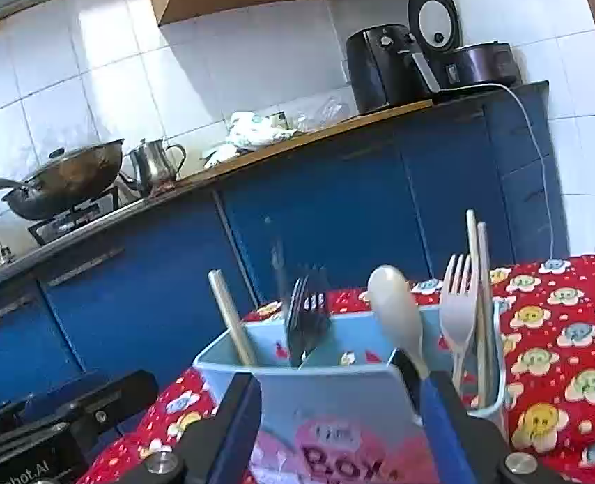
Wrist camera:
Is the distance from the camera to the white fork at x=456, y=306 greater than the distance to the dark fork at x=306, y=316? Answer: No.
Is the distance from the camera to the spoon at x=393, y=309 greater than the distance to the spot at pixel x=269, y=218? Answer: No.
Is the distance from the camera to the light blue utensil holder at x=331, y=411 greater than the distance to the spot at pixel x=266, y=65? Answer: No.
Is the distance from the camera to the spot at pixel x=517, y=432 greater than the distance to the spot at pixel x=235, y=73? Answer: No.
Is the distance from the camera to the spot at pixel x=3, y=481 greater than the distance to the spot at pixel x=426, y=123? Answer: No.
